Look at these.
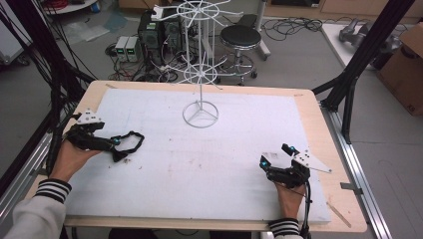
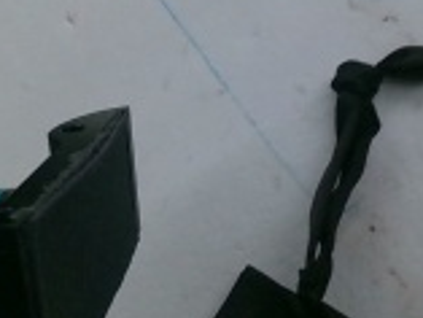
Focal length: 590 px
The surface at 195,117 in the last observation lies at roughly 7.9 in from the camera.
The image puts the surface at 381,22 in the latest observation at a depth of 7.8 in.
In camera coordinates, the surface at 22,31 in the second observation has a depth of 9.3 in.
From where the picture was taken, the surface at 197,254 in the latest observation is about 7.0 in away.
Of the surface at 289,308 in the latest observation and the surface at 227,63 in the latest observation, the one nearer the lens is the surface at 289,308 in the latest observation.
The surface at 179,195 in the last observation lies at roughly 7.4 in from the camera.
